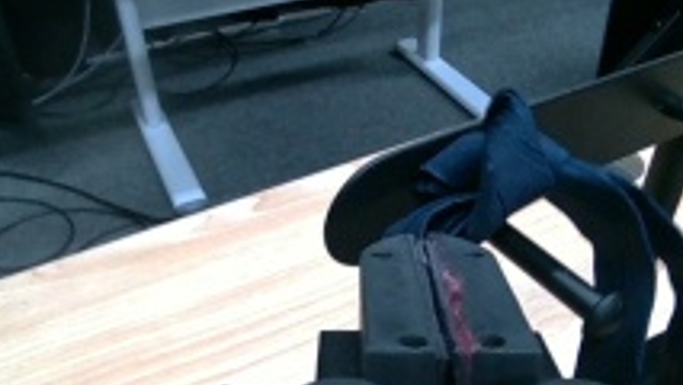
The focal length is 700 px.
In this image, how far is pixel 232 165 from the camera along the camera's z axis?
156.9cm

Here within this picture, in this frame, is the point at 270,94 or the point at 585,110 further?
the point at 270,94

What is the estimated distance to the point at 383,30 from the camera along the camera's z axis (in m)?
2.09

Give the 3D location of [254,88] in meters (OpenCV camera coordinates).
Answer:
(-0.224, -0.267, 1.840)

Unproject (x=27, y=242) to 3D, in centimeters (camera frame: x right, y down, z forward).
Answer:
(-63.1, 10.1, 140.1)

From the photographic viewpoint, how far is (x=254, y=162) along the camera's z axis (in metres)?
1.58

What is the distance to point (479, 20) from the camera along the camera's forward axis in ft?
7.19

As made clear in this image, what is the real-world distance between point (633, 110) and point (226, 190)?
1.38 meters

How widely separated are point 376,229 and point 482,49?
2010 mm

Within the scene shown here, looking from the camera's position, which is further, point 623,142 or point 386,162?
point 623,142

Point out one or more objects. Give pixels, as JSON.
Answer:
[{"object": "dark blue cloth", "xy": [620, 258]}]

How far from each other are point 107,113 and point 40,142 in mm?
180

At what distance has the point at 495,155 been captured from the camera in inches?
4.29

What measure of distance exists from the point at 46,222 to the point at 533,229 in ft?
4.14

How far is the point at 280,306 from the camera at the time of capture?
0.37 meters

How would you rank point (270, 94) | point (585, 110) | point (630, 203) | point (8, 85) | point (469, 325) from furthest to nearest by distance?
point (270, 94) → point (8, 85) → point (585, 110) → point (630, 203) → point (469, 325)

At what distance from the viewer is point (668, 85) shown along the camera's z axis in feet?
0.51

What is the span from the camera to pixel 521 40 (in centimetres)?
208.1
